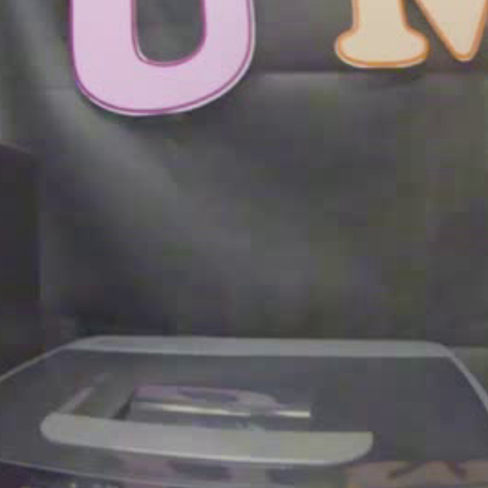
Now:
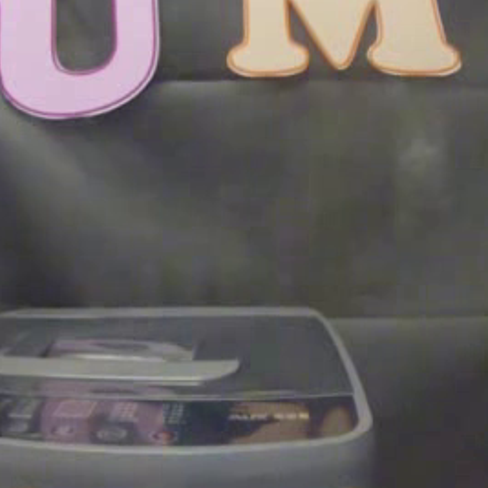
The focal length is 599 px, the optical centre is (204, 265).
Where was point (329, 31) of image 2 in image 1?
[449, 18]
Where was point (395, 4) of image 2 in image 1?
out of view
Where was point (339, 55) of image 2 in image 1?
[461, 45]
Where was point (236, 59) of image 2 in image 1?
[346, 47]
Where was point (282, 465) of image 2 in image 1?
out of view
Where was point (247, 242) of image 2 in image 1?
[359, 257]
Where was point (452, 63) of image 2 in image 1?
out of view
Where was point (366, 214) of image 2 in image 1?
out of view
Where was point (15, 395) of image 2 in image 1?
[81, 470]
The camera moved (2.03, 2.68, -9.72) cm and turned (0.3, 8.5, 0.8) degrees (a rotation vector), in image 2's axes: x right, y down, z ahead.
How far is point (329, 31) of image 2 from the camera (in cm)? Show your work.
In image 1: (449, 18)
Lens distortion: too large to triangulate
Depth ≈ 74.9 cm
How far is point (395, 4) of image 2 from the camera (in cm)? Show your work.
In image 1: out of view, so can't triangulate
Depth ≈ 74.1 cm
